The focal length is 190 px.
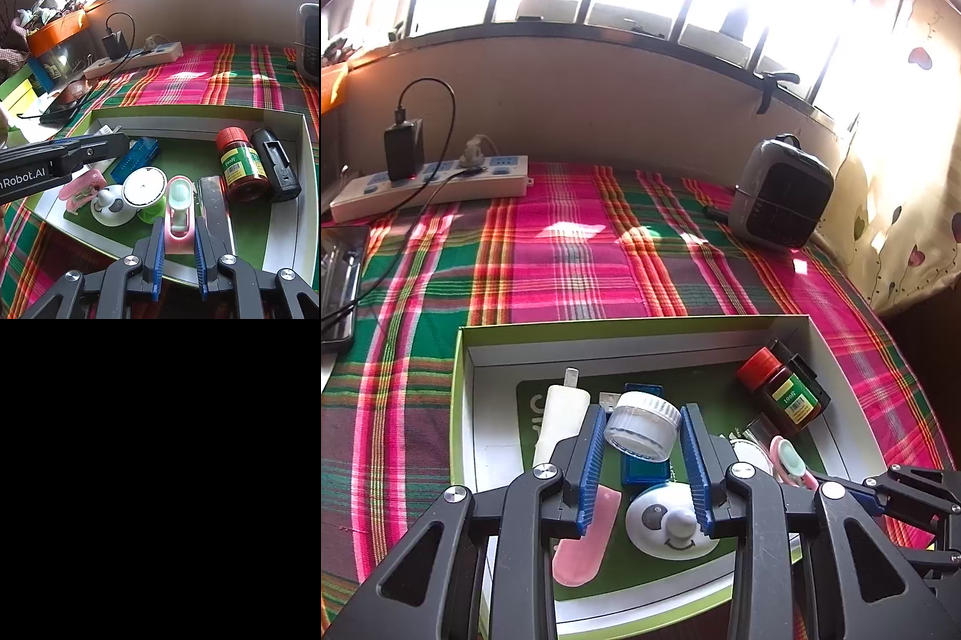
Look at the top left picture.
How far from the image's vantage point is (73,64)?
55.2 centimetres

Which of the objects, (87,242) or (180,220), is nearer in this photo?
(180,220)

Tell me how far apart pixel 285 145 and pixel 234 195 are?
8.5cm

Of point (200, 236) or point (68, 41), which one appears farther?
point (68, 41)

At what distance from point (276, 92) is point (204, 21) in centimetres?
32.4

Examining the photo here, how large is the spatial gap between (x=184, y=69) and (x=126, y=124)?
0.176 m

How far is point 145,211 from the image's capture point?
0.150 meters

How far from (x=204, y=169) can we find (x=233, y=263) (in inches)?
4.16

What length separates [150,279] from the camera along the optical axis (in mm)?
69

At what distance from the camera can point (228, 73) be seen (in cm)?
27.5

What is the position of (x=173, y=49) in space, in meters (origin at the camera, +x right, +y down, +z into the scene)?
(0.024, -0.234, 0.361)

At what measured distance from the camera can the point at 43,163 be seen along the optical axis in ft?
0.262

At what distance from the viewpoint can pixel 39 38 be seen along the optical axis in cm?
41.7

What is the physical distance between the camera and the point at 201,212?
135 mm

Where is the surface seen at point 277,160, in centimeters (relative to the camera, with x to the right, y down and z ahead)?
(8.9, -0.1, 12.8)

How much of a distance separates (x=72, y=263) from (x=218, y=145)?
0.167 m

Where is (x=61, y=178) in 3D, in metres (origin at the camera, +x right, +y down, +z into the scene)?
(-0.048, 0.008, 0.086)

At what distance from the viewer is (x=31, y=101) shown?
19.56 inches

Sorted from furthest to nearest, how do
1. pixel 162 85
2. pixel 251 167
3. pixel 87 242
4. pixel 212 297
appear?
pixel 162 85, pixel 87 242, pixel 251 167, pixel 212 297

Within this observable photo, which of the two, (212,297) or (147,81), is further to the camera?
(147,81)

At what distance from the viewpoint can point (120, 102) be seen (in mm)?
302

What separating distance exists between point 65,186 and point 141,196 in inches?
3.43

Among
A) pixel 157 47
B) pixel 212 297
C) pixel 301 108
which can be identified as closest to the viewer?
pixel 212 297
